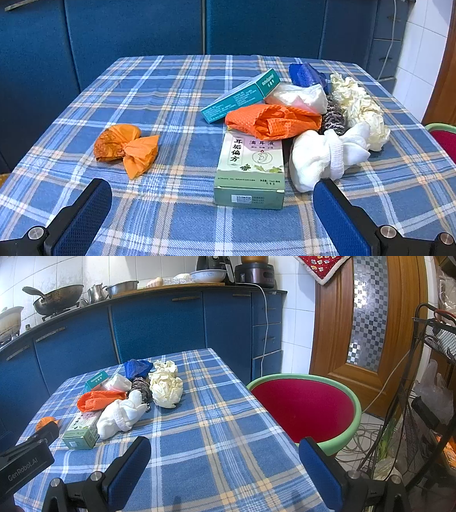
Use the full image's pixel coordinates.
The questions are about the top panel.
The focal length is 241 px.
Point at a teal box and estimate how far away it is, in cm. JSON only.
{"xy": [240, 94], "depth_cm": 25.2}
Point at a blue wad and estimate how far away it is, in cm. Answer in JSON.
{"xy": [306, 74], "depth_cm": 28.9}
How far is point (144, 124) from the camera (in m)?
0.30
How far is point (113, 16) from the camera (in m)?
0.55
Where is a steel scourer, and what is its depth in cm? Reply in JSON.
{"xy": [333, 118], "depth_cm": 24.7}
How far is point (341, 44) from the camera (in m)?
0.89
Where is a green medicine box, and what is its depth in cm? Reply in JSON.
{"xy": [250, 174], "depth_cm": 18.7}
